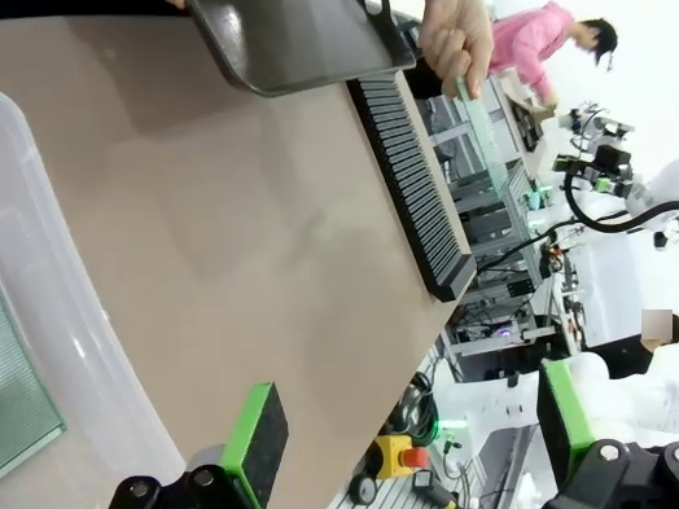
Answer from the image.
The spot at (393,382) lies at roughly 26.9 in from the camera.
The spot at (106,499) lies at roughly 11.9 in from the camera.
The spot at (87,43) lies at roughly 15.1 in from the camera.
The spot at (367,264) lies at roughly 27.9 in from the camera.
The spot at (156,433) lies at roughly 10.2 in from the camera.
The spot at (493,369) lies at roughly 129.5 in from the camera.
